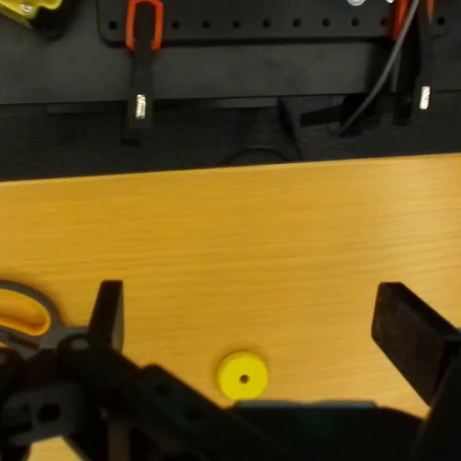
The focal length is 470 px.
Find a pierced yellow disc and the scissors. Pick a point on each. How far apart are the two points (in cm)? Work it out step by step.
Pierced yellow disc: at (241, 370), depth ≈ 35.2 cm
Scissors: at (24, 328), depth ≈ 33.0 cm
Gap in the image plane ≈ 16.0 cm
Depth gap = 35.2 − 33.0 = 2.2 cm
Distance = √(gap in the image plane² + depth gap²) = √(16.0² + 2.2²) = 16.2 cm
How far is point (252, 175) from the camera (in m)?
0.332
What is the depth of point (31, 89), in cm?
40.4
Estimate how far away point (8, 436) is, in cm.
9.5
